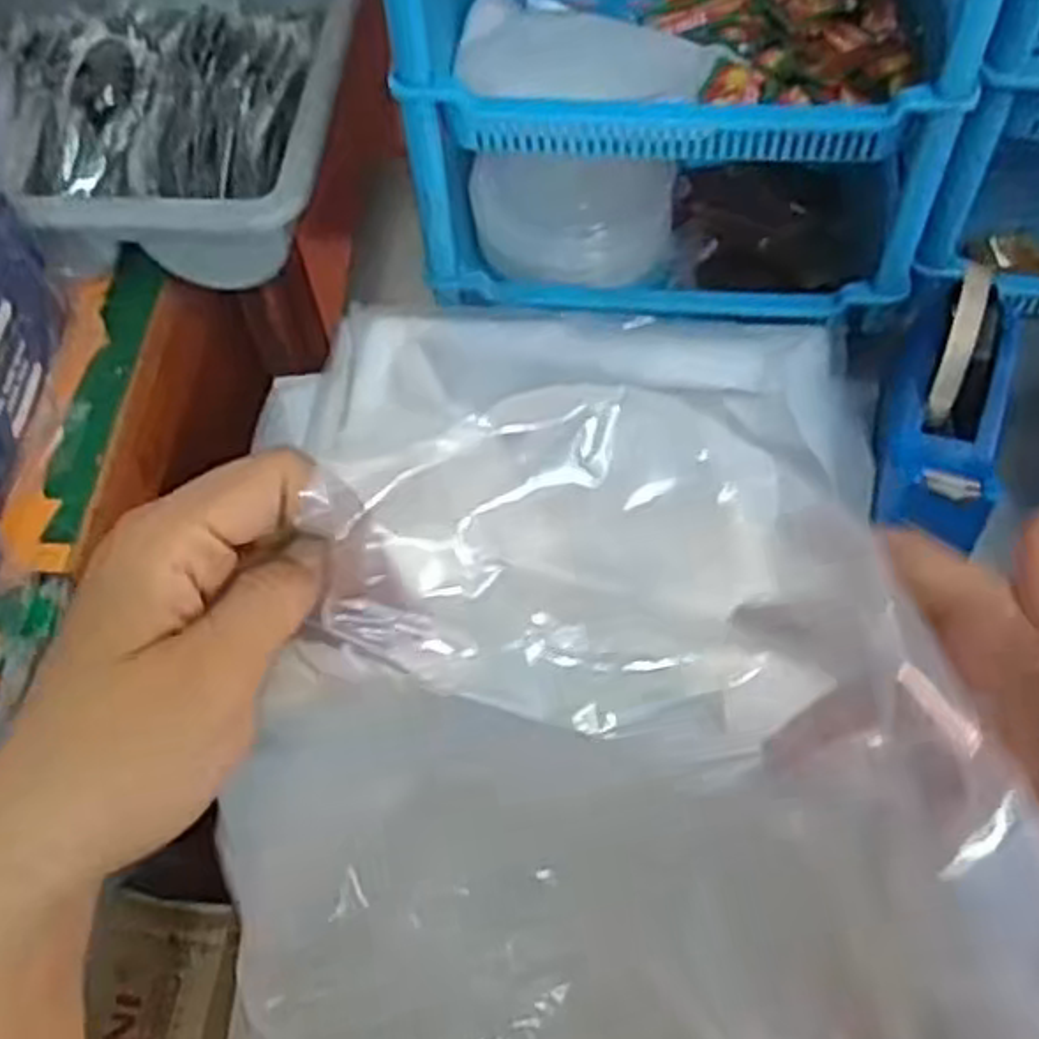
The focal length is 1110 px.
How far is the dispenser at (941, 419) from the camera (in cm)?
62.5
